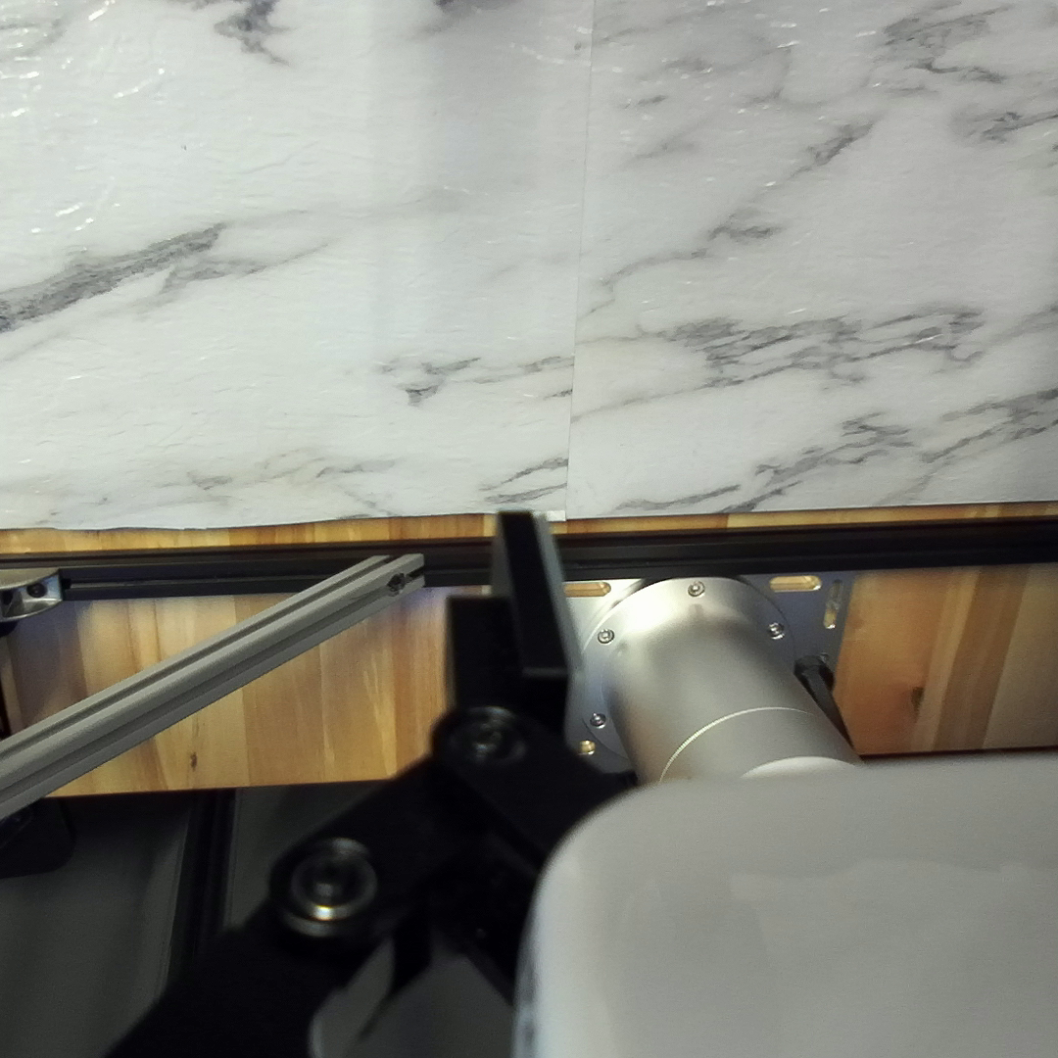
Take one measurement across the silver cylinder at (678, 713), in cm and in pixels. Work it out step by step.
Real span ≈ 8.9 cm
Opposite edges: (624, 744), (780, 658)
Apparent span = √((780 − 624)² + (744 − 658)²) = 178 px
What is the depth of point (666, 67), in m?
0.462
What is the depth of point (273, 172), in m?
0.469
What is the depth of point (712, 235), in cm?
49.5
